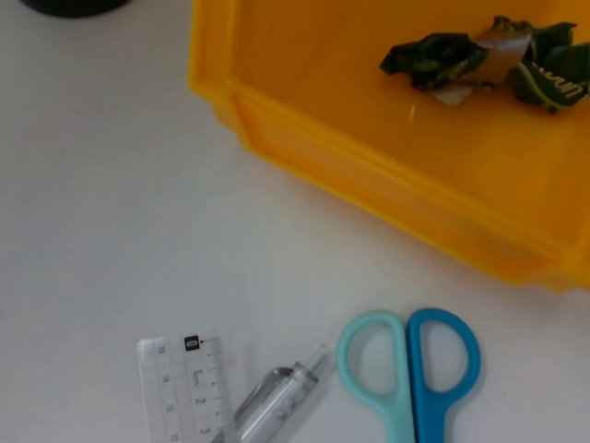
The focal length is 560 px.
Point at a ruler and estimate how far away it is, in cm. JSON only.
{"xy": [184, 388], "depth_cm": 21.5}
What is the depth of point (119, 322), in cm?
22.3
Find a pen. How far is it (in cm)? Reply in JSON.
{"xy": [277, 399], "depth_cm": 21.3}
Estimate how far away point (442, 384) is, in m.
0.216
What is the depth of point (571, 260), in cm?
17.5
